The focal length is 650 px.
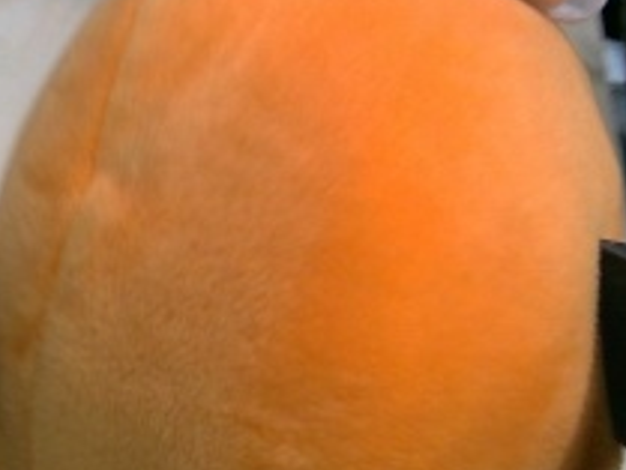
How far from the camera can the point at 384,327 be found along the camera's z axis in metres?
0.073

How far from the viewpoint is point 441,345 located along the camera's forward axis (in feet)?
0.244

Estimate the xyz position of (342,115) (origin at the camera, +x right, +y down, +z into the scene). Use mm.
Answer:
(3, -14, 74)

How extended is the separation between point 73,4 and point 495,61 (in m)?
0.199

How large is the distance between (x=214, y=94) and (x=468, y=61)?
32mm

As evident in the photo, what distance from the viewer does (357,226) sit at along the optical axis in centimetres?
7.1

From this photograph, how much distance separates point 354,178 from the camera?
0.237 ft

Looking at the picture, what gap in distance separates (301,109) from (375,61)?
0.037 ft

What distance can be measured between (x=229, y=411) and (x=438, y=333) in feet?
0.081

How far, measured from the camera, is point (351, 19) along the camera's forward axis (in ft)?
0.261

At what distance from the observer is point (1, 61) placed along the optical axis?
0.208 metres

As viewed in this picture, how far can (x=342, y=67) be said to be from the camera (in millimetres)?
77

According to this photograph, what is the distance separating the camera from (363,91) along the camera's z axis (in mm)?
76

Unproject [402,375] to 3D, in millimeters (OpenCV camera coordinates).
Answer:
(9, 15, 73)

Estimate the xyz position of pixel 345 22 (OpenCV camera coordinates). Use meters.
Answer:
(0.004, -0.026, 0.079)

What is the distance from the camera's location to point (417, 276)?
73 mm
